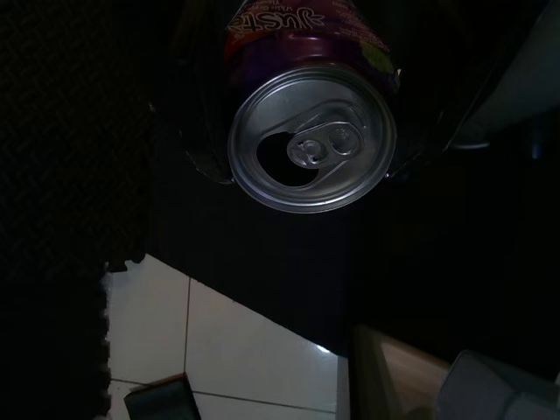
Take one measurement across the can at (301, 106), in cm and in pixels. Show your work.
True size ≈ 3.8 cm
Edge pixels: (227, 106), (392, 106)
Size in pixels = 392 − 227 = 165 px
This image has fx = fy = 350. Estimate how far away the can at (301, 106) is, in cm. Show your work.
Depth = focal length × true size ÷ size in pixels = 350 × 3.8 ÷ 165 = 8.1 cm
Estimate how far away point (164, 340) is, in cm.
63.7
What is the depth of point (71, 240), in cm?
51.8
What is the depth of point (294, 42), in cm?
7.5
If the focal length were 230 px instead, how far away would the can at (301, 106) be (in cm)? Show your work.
Depth = focal length × true size ÷ size in pixels = 230 × 3.8 ÷ 165 = 5.3 cm
